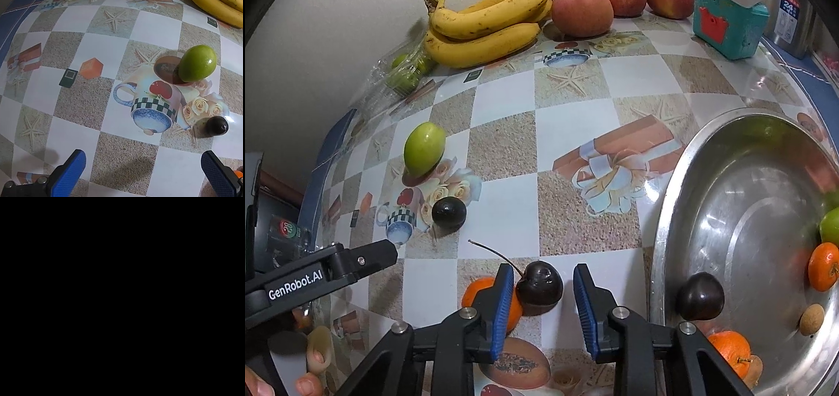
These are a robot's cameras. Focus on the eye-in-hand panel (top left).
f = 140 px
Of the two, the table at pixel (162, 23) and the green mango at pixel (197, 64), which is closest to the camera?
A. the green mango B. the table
A

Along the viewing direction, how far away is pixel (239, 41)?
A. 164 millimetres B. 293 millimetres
A

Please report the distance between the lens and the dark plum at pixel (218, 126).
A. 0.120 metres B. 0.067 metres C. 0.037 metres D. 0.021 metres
A

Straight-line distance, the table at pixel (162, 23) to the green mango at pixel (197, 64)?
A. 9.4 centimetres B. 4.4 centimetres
A

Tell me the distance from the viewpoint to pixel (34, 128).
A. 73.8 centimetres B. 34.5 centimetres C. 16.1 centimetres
C

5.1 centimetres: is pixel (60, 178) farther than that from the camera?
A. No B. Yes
B

